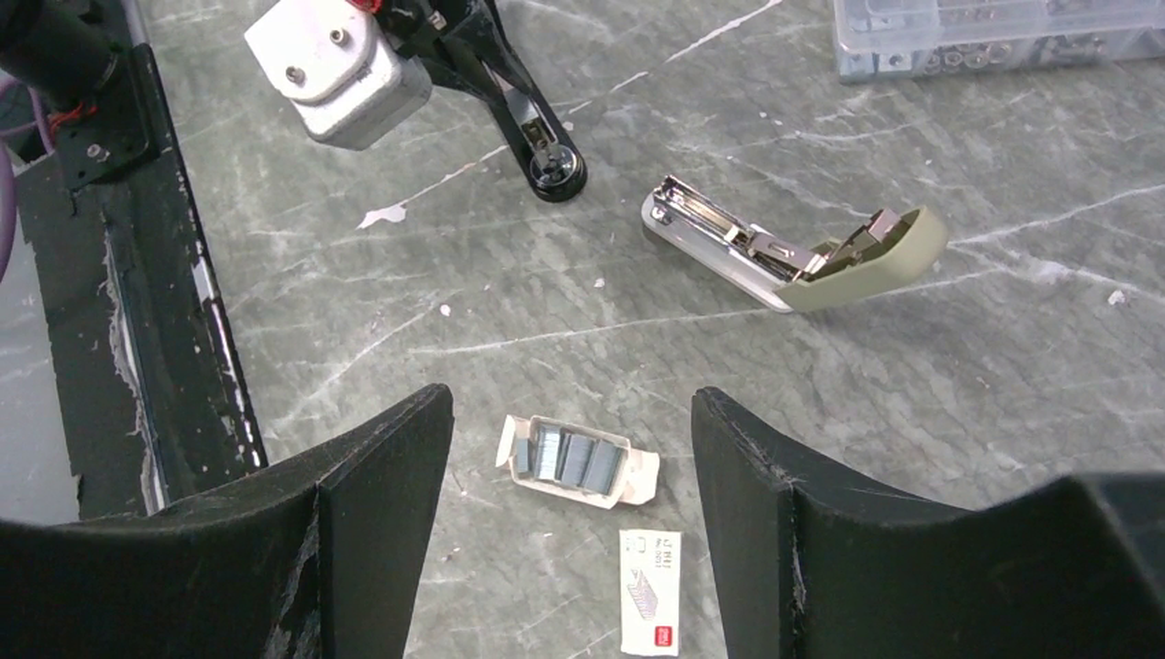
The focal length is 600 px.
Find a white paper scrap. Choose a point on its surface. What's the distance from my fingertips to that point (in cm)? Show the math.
Where the fingertips would meet: pixel (570, 401), depth ≈ 14.9 cm
White paper scrap: pixel (649, 559), depth ≈ 28.3 cm
Forward = object depth - fingertip depth = 28.3 - 14.9 = 13.4 cm
Right of the fingertips ≈ 3.2 cm
Down from the fingertips ≈ 9.2 cm
Distance = √(forward² + right² + down²) = √(13.4² + 3.2² + 9.2²) = 16.6 cm
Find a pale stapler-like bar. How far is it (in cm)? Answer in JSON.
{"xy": [798, 278], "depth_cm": 28.8}
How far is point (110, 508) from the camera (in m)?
0.355
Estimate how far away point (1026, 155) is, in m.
0.329
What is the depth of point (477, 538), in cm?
31.8
